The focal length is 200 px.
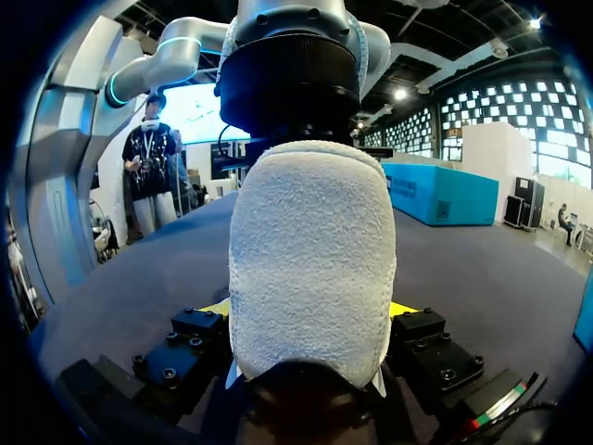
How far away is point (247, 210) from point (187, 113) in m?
2.097

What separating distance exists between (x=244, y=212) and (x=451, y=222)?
0.501 metres

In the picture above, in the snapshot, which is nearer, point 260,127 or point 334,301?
point 334,301

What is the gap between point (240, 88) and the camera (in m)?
0.067

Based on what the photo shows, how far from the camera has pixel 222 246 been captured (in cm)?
29.0

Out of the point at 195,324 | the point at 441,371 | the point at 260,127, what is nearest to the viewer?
the point at 441,371

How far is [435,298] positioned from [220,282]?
232 mm

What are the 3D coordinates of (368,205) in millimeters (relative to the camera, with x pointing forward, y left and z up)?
(61, -19, 7)

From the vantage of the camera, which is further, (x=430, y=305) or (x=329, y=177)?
(x=430, y=305)

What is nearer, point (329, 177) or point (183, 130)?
point (329, 177)

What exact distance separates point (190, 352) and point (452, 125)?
22.998 ft

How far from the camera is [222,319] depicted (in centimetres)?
7.9

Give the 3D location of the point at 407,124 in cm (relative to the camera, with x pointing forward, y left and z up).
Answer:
(612.4, -380.3, 401.7)

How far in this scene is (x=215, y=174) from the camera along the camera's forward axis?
14.135ft

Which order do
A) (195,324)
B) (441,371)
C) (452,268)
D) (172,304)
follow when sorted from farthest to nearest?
(452,268) → (172,304) → (195,324) → (441,371)

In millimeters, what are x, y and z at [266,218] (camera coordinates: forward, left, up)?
(61, 14, 3)

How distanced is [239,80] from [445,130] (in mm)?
7136

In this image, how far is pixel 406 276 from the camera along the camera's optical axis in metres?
0.208

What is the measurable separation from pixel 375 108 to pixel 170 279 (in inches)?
321.39

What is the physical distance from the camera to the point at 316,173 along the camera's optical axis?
6.0cm

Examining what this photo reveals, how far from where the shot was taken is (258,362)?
0.171ft

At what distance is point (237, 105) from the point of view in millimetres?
72

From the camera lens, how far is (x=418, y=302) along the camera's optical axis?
0.525ft
